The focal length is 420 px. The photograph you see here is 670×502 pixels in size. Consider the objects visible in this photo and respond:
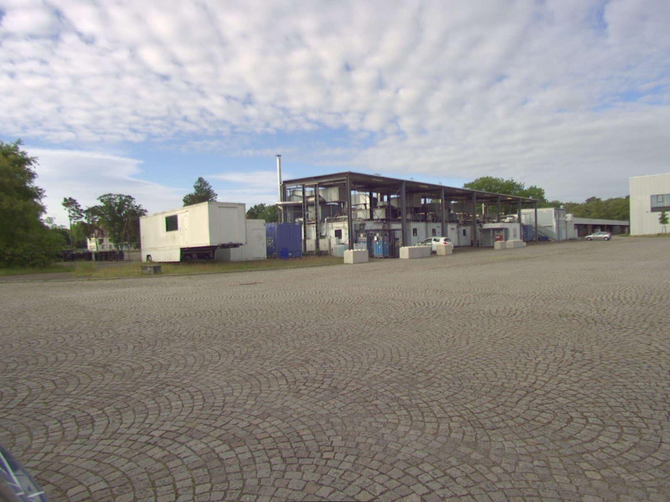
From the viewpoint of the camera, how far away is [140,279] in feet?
68.1

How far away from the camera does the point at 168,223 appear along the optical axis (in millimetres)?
28794

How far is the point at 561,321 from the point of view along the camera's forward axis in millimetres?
7002

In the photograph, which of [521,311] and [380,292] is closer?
[521,311]

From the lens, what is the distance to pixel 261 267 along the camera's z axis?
80.0 ft

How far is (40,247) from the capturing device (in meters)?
30.2

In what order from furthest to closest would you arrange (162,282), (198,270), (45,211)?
(45,211) → (198,270) → (162,282)

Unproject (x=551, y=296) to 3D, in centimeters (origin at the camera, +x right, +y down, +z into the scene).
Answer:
(479, 98, 927)

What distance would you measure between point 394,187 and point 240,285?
32998mm

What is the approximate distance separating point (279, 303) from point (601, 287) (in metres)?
7.74

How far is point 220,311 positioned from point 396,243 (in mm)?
25913

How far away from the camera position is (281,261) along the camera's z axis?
25.8 m

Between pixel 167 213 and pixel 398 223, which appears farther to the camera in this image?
pixel 398 223

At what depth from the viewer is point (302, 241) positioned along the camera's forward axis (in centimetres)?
3279

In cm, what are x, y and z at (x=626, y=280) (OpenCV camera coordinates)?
(778, 76, 1119)

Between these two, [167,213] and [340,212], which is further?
[340,212]

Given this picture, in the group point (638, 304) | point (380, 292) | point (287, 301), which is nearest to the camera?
point (638, 304)

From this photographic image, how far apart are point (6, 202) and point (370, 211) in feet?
97.4

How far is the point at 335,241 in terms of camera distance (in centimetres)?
3503

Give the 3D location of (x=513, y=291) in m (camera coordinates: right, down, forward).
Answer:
(4.35, 0.96, 10.21)

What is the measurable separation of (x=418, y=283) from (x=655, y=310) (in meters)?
6.08

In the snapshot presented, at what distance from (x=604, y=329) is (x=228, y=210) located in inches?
831

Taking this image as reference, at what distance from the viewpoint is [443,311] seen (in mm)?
8369
